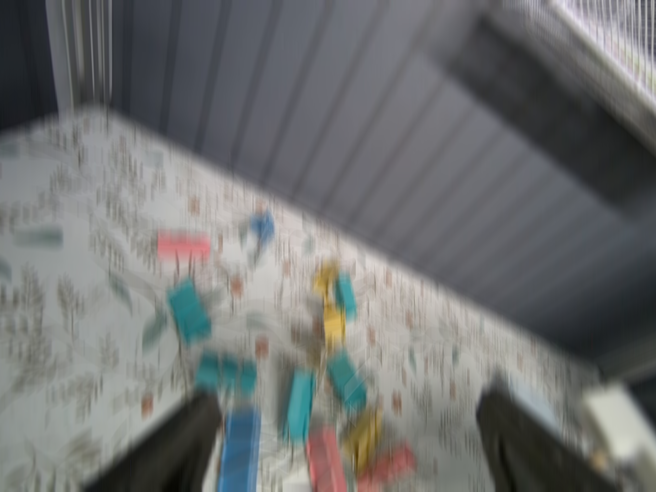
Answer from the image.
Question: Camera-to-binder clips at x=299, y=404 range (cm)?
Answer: 25.7

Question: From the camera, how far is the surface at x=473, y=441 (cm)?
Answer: 33.9

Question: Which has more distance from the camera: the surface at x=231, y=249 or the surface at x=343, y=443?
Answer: surface at x=231, y=249

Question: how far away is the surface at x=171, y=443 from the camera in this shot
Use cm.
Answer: 7.4

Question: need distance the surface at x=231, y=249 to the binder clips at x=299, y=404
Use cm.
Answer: 19.3

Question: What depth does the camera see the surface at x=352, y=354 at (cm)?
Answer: 34.1

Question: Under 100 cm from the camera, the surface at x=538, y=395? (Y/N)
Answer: Y

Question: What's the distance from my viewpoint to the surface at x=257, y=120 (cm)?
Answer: 43.3

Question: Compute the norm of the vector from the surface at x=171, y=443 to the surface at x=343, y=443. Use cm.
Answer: 24.7

